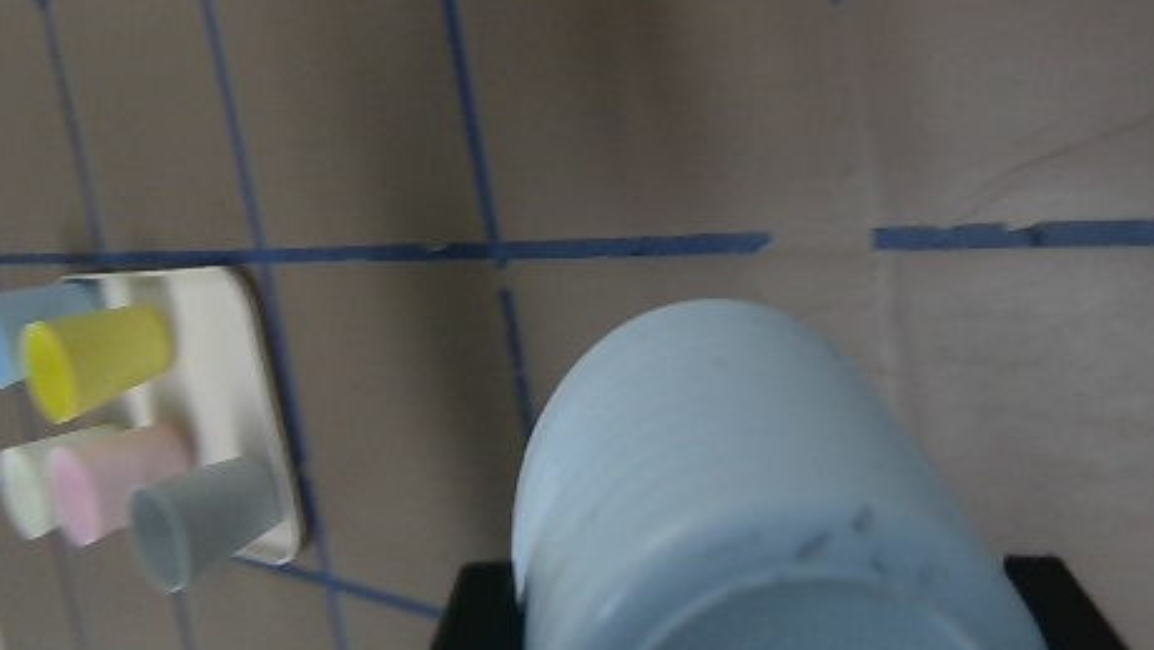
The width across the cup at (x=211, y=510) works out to 2.4 inches.
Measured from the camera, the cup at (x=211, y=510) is 31.2 inches away.
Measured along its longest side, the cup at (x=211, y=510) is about 4.0 inches.
